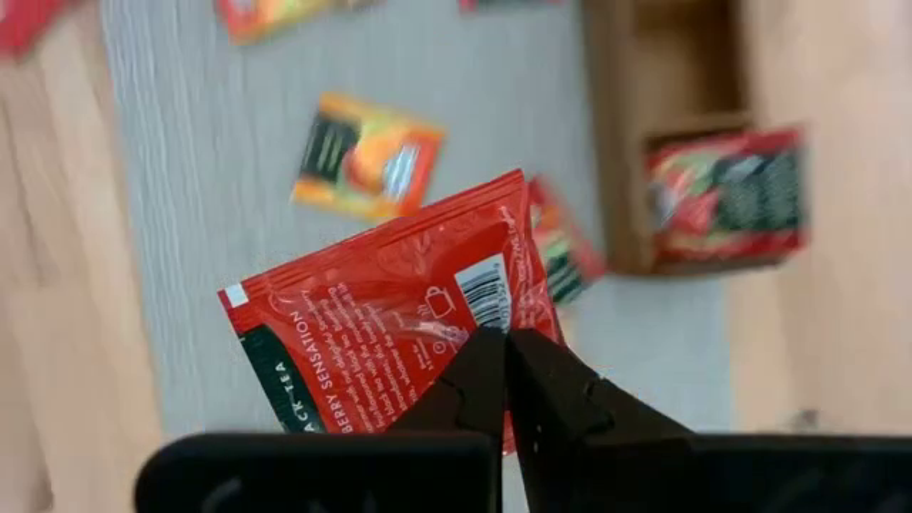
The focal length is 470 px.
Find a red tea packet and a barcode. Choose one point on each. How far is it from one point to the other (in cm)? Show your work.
Red tea packet: pixel (356, 319), depth ≈ 11.1 cm
Barcode: pixel (482, 282), depth ≈ 11.2 cm
Difference across the image ≈ 3.1 cm
Depth difference = 11.2 - 11.1 = 0.1 cm
Straight-line distance = sqrt(difference across the image^2 + depth difference^2) = sqrt(3.1^2 + 0.1^2) = 3.1 cm
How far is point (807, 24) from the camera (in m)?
0.307
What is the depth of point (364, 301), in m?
0.111
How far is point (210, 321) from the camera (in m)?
0.277
